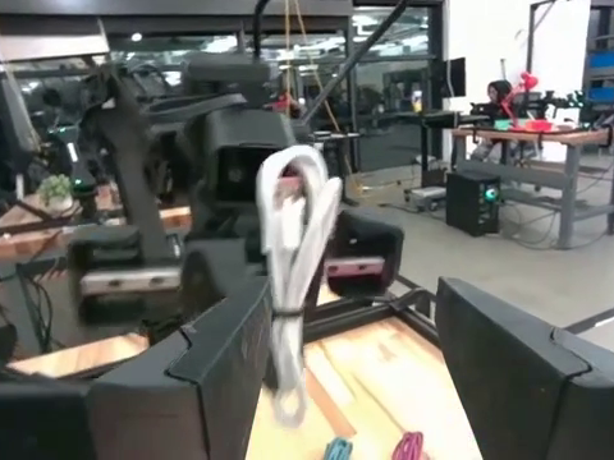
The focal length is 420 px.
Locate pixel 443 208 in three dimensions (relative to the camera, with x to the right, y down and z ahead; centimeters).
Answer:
(143.7, -22.4, 432.2)

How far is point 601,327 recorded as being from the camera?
2.04 metres

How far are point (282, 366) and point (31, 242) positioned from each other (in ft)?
4.99

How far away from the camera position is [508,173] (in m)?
3.38

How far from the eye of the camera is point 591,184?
3.67 m

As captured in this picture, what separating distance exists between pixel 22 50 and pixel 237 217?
474.2 cm

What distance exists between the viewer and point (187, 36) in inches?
170.04

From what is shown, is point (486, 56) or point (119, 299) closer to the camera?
point (119, 299)

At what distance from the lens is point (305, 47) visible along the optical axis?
4.68 m

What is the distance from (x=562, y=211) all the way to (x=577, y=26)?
6.364 feet

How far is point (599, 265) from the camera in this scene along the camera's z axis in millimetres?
2712

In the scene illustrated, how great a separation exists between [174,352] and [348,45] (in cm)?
528.5

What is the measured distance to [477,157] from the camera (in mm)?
3742

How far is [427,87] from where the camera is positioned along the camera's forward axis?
4.56 meters

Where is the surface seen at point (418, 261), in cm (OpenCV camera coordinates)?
(84.5, 23.4, 310.5)

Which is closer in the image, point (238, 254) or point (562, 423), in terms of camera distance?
point (562, 423)

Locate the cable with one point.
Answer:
[293, 243]

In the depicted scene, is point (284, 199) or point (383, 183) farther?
point (383, 183)
